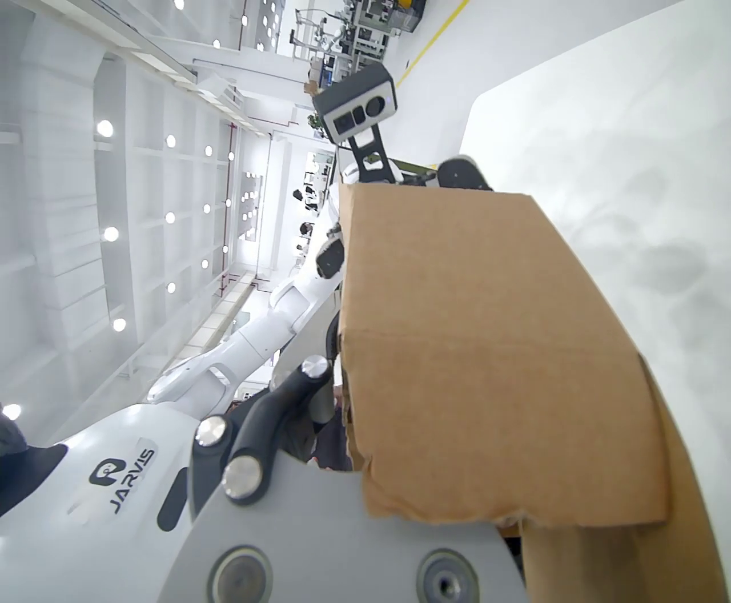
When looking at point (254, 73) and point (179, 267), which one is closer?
point (254, 73)

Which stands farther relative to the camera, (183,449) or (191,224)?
(191,224)

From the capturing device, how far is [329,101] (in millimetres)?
223

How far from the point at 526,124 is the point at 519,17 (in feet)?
5.577

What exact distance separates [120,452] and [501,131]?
759mm

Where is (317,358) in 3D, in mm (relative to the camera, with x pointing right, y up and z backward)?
(-13, -23, -87)

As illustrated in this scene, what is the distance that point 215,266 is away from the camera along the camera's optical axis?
7452 mm

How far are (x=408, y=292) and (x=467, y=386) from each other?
2.8 cm

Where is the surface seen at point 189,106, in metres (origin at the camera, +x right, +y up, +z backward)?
(-3.766, 4.007, -5.822)

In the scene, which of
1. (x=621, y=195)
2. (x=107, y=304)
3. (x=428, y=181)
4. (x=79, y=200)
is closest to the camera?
(x=428, y=181)

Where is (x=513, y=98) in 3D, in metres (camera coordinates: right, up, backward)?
(0.284, 0.343, -0.472)

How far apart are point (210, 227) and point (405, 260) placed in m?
8.256

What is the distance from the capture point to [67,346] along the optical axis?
3784mm

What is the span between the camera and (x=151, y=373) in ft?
17.936

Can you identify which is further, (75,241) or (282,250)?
(282,250)

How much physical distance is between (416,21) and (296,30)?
10.979 ft

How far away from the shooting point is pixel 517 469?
5.4 centimetres

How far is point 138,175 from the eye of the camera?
4766 mm

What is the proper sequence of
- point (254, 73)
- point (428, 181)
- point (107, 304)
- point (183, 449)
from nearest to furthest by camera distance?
1. point (428, 181)
2. point (183, 449)
3. point (107, 304)
4. point (254, 73)

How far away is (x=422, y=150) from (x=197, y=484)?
2.892m

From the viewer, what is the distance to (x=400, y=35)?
3.701 metres

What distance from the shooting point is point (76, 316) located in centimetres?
391.3

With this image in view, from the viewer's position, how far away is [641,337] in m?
0.249
